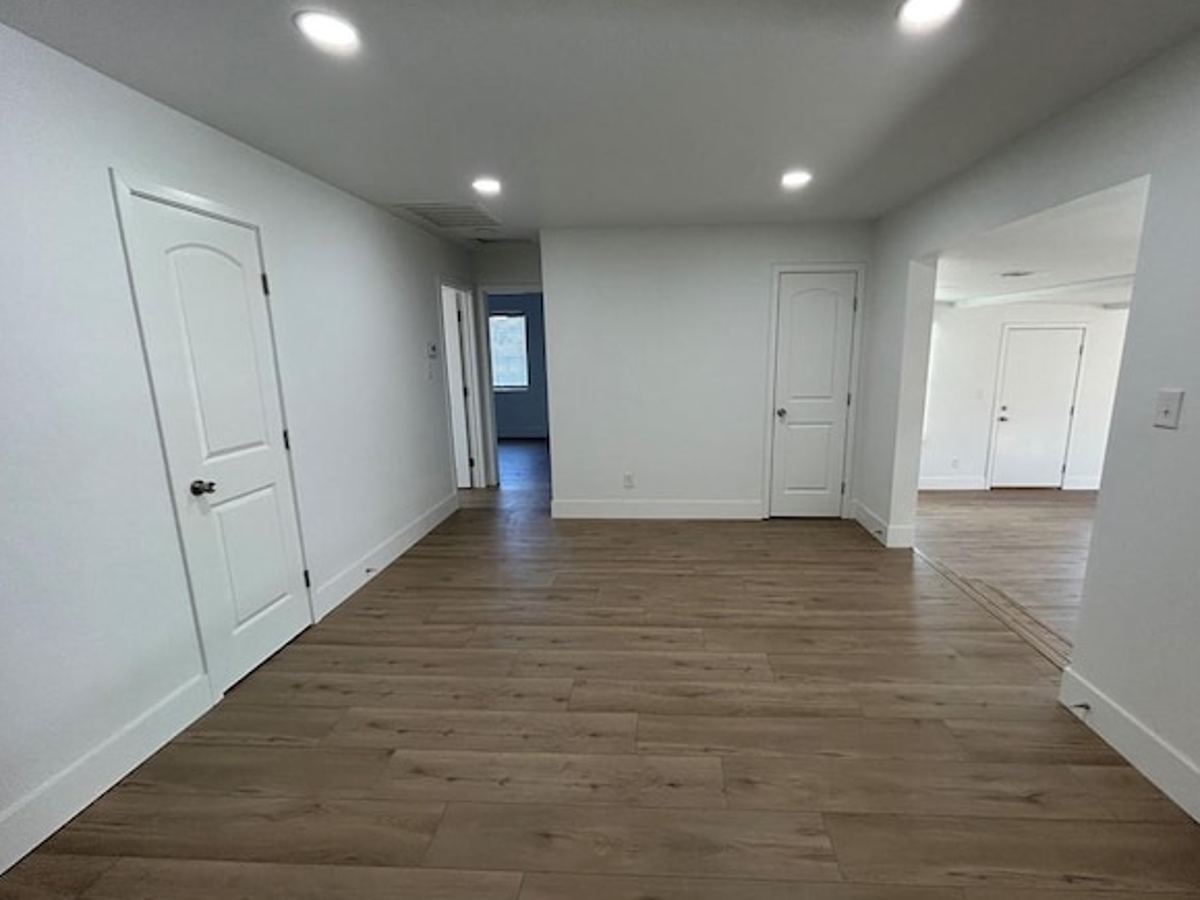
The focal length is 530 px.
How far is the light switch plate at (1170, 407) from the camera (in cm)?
175.0
